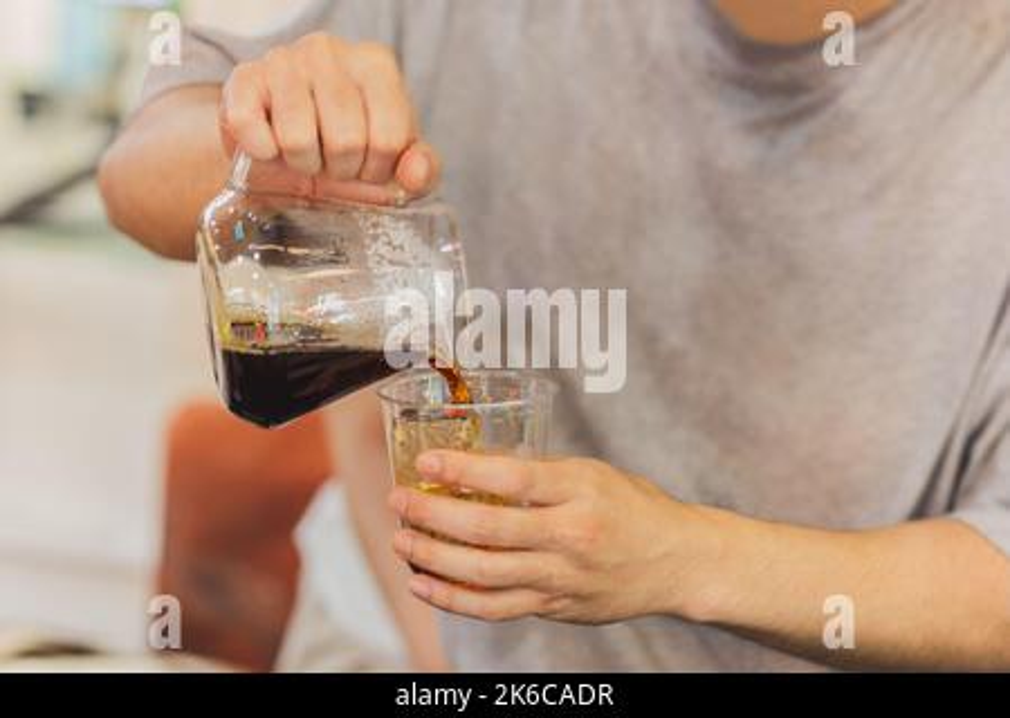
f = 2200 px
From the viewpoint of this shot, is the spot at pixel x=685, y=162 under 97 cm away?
no

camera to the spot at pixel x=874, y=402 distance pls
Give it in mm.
Somewhere near 1242 mm.

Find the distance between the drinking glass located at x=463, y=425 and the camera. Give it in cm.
Maybe 99.3 cm.

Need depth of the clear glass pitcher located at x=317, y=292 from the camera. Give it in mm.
1024 mm or so.

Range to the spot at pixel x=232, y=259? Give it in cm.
The spot at pixel x=232, y=259 sits about 102.7 cm away.

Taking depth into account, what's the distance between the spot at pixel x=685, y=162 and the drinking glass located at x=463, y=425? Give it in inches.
About 13.2 in apart.

